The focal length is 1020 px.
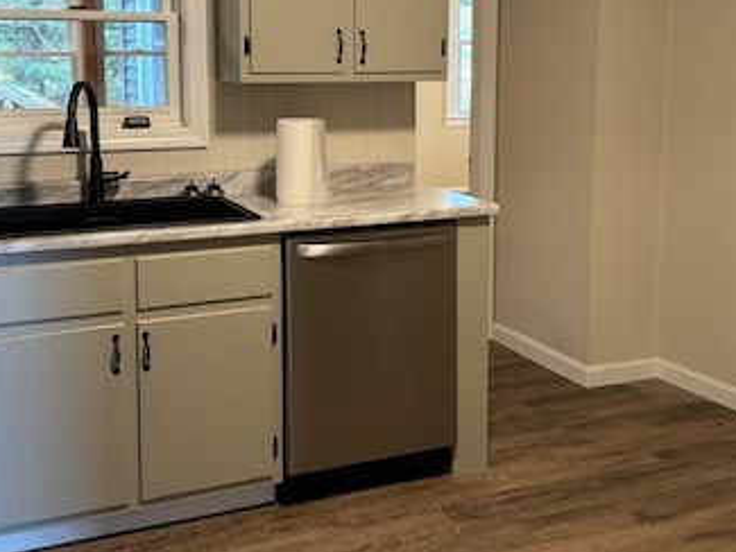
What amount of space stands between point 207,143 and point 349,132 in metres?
0.54

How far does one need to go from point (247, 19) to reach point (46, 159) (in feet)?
2.71

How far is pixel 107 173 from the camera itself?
3392mm

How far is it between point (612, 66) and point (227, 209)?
180cm

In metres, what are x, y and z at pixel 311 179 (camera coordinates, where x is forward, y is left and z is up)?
(3.37, 0.19, 0.32)

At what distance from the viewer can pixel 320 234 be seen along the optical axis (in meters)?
3.17

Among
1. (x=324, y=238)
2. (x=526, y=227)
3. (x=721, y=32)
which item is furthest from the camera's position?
(x=526, y=227)

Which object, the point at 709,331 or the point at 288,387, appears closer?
the point at 288,387

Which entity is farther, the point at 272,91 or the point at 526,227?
the point at 526,227

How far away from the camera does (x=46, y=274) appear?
2828 millimetres

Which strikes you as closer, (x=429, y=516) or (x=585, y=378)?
(x=429, y=516)

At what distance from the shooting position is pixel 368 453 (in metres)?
3.37

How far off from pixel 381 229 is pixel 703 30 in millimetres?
1764

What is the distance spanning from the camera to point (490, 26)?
4.70 m

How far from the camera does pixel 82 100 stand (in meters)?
3.43

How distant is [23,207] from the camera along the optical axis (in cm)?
326

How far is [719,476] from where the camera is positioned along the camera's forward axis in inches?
140

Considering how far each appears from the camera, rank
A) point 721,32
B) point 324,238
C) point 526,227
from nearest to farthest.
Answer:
1. point 324,238
2. point 721,32
3. point 526,227

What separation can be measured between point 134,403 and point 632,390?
2.29 meters

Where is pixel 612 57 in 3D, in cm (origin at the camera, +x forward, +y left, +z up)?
(415, -101, 90)

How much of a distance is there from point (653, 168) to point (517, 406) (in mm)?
1167

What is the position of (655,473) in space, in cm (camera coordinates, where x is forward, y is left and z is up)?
(357, -98, -67)

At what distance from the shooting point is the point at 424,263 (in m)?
3.31
